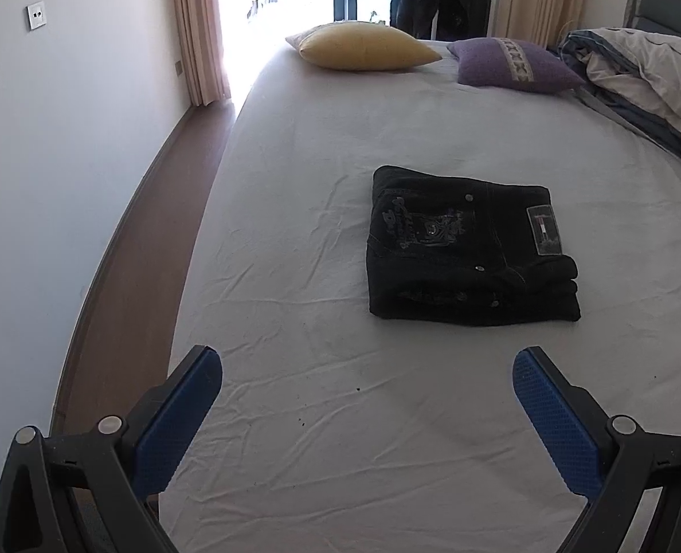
Question: The white sheet @ column 321, row 452 is less than 20 inches from camera, true? (Y/N)
Answer: Y

Question: Work out how far the surface at column 103, row 343 is from the camera's viewpoint. Roughly is fine. Tell me briefly.
Answer: It's roughly 40 inches from the lens.

Question: depth check: the surface at column 409, row 221 vs the surface at column 532, row 379, which is farther
Tell me briefly.
Answer: The surface at column 409, row 221.

Question: Estimate the distance that separates the surface at column 207, row 167 and the surface at column 409, row 221. Roughly is fine. Tell me briefly.
Answer: My estimate is 59 inches.

Question: Is the surface at column 136, row 31 less than 110 inches away from where the picture was taken? (Y/N)
Answer: Y

